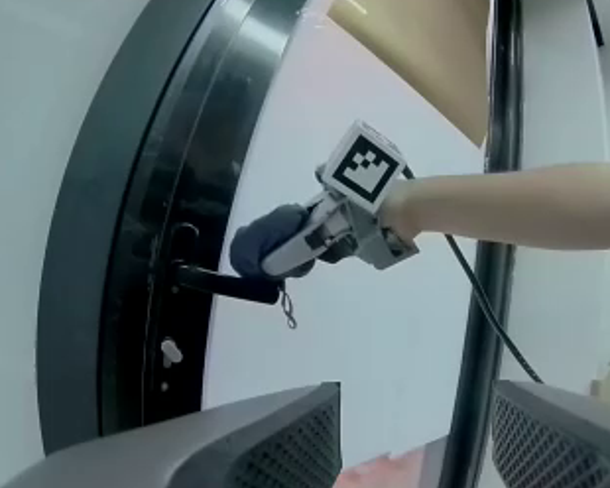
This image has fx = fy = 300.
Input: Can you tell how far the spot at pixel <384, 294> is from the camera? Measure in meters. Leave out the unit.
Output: 0.569
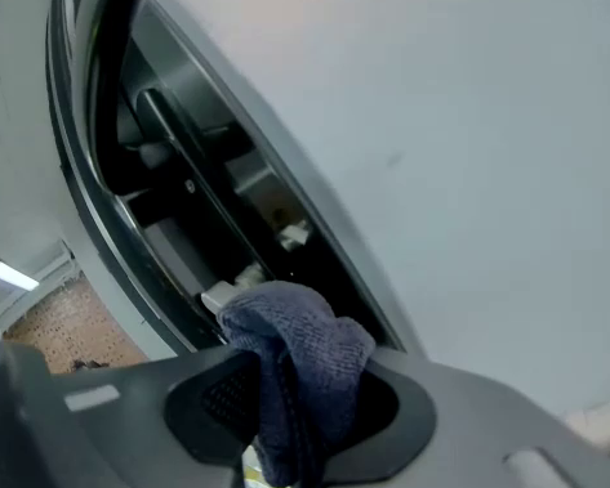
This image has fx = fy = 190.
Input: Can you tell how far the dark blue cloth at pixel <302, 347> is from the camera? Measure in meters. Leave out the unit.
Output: 0.076
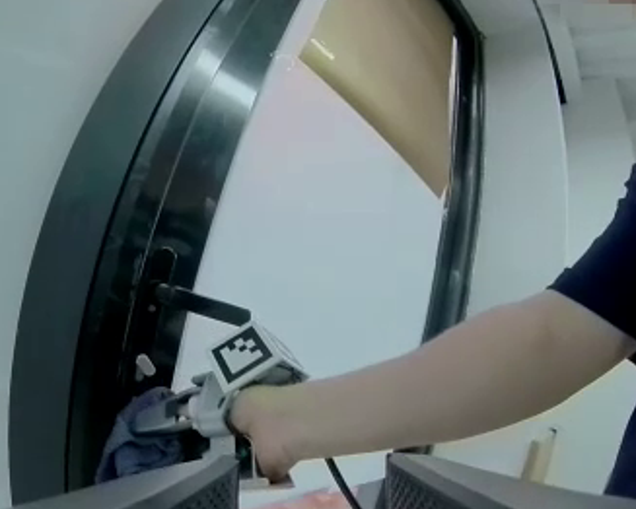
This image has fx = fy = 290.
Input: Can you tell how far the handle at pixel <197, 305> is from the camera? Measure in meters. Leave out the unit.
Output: 0.320
